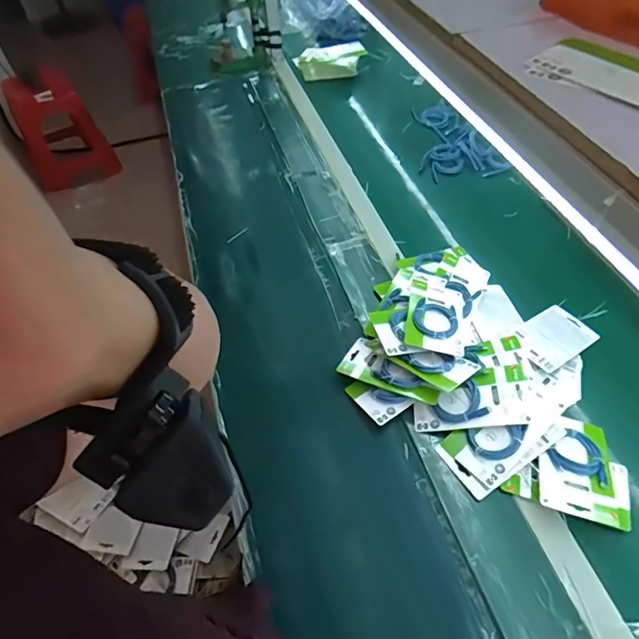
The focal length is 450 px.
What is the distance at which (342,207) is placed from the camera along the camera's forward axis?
1.079 meters

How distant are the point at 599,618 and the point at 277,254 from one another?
79.4 cm

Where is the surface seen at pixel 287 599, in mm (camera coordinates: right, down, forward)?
(-51, 445, 724)

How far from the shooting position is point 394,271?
95.4 centimetres

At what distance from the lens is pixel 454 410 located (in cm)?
72.8

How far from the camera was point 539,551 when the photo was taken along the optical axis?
24.74 inches

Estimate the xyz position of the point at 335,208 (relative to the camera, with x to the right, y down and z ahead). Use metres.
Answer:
(0.037, -0.260, 1.067)

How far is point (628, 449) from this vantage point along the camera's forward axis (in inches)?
28.78

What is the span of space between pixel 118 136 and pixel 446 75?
86.90 inches

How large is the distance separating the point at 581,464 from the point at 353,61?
137.4 centimetres

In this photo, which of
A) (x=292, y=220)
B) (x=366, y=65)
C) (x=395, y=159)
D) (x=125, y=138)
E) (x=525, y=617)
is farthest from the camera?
(x=125, y=138)

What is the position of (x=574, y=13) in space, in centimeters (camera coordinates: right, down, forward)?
(35.7, -42.9, 63.7)

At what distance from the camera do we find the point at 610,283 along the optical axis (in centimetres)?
90.6

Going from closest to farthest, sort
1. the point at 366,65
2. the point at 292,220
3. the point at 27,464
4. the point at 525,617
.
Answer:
the point at 27,464, the point at 525,617, the point at 292,220, the point at 366,65

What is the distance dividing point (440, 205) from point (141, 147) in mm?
1940

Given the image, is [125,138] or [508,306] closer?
[508,306]

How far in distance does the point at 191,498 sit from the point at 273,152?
119.1 cm

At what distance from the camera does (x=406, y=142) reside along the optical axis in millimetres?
1272

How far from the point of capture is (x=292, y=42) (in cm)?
168.4

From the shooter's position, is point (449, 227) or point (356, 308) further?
point (449, 227)

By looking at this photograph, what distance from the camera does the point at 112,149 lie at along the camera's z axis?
7.848ft

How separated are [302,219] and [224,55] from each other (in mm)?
818

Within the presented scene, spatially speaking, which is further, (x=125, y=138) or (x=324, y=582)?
(x=125, y=138)
